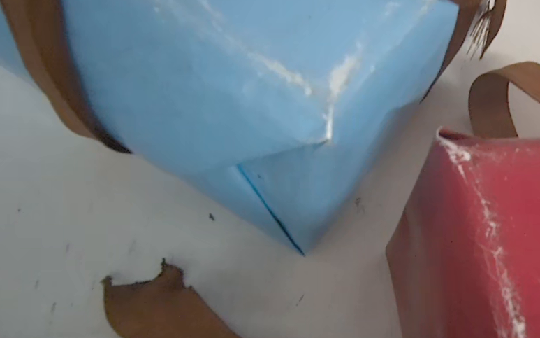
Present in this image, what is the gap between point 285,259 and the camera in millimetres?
165

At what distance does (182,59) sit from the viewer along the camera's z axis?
0.364 feet

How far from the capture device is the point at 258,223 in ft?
0.53

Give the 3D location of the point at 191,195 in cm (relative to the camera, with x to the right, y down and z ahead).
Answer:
(-2.3, 0.9, 17.2)

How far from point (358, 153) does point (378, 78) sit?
26 millimetres

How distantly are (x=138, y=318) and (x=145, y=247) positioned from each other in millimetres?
20

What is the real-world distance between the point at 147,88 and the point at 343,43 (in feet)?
0.15

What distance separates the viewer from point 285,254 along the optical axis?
0.17 meters

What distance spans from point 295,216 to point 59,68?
0.202ft

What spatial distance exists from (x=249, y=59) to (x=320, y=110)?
0.02 metres

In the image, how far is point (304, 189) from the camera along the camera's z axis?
123mm

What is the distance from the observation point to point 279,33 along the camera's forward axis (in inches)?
4.15

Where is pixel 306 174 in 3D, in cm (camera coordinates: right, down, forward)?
(0.9, 0.1, 11.7)

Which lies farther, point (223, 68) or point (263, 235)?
point (263, 235)

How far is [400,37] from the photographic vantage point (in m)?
0.11

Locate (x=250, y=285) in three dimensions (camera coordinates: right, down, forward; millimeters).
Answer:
(-5, 35, 162)

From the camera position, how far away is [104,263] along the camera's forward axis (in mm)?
164

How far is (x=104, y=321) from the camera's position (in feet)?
0.52

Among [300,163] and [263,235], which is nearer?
[300,163]

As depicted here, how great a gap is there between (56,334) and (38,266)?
0.02 metres
